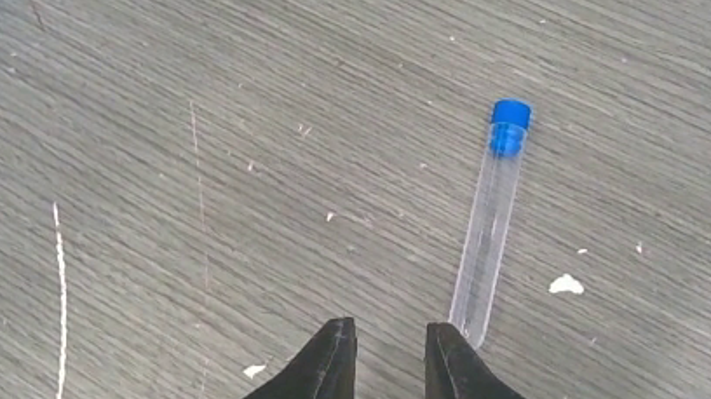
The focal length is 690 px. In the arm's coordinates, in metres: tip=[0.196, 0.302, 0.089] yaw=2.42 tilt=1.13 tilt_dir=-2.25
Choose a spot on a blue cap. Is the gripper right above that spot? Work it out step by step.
Blue cap: at (509, 121)
Where the gripper would land: (416, 369)
Offset right in the picture ≈ 0.033 m
Offset up in the picture ≈ 0.079 m
Picture right, in the arm's axes = (cos(yaw), sin(yaw)) = (cos(2.42), sin(2.42)) = (-0.751, 0.661)
Picture up, in the arm's axes = (-sin(yaw), cos(yaw)) = (-0.661, -0.751)
Move = offset right × picture right + offset up × picture up = 0.033 × (-0.751, 0.661) + 0.079 × (-0.661, -0.751) = (-0.077, -0.038) m
Target = tip + move = (0.196, 0.302) + (-0.077, -0.038) = (0.119, 0.264) m
Length of the move = √((-0.077)² + (-0.038)²) = 0.086 m
Lined up (within 0.02 m)? 0.086 ≥ 0.02, so no
